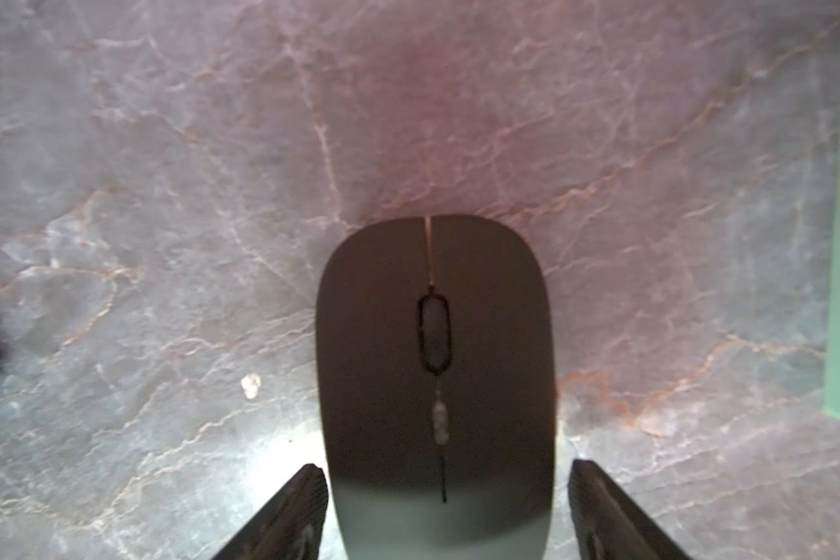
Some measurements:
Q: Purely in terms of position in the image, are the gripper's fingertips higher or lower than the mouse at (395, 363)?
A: lower
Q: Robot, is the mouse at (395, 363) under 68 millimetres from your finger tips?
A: yes
